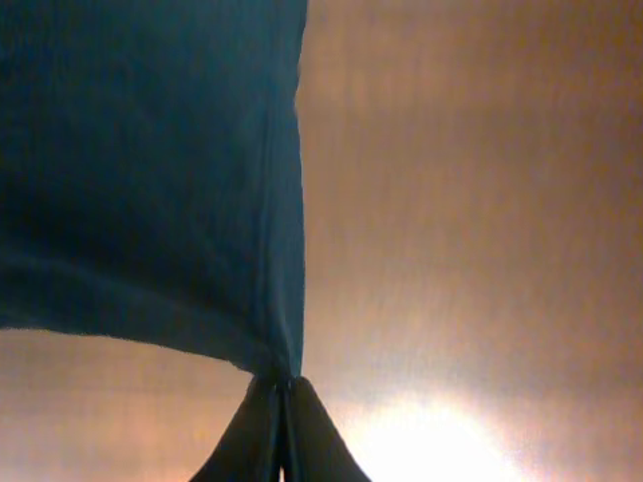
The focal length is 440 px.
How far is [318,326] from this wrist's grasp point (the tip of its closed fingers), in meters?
0.304

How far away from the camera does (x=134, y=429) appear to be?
367 millimetres

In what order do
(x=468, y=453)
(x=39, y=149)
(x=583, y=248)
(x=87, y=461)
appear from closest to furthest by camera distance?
1. (x=39, y=149)
2. (x=87, y=461)
3. (x=468, y=453)
4. (x=583, y=248)

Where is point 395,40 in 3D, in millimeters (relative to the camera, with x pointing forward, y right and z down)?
(431, 72, -196)

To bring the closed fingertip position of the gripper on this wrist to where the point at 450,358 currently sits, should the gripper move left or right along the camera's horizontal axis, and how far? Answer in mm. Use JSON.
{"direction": "right", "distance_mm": 126}

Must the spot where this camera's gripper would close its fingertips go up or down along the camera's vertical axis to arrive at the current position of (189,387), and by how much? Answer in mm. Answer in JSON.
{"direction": "down", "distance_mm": 96}

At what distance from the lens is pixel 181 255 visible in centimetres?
33.7

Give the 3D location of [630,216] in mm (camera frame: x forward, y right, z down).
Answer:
(444, 296, -24)

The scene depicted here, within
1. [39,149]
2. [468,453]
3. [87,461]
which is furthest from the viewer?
[468,453]

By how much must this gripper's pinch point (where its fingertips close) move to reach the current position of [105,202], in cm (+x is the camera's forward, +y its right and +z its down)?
(23.0, -16.0, -6.4)

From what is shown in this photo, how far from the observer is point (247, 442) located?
6.6 cm

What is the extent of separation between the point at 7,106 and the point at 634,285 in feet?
1.879

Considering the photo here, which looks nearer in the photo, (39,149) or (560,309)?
(39,149)

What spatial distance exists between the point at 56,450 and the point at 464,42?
53.7 cm

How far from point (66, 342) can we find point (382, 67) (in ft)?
1.278

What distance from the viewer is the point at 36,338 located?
0.363 metres

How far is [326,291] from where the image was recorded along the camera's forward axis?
40.0cm

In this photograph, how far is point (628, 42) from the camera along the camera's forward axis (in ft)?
1.517

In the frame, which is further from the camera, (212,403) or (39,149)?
(212,403)

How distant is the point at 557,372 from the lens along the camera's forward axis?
0.421 meters

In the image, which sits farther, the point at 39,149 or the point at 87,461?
the point at 87,461

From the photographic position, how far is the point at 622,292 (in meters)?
0.436

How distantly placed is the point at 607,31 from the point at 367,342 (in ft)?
1.291

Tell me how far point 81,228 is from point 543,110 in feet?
1.435

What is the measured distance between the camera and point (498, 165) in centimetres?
43.3

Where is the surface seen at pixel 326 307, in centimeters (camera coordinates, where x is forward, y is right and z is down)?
(39.8, 0.3, 6.0)

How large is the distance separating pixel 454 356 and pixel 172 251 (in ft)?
0.883
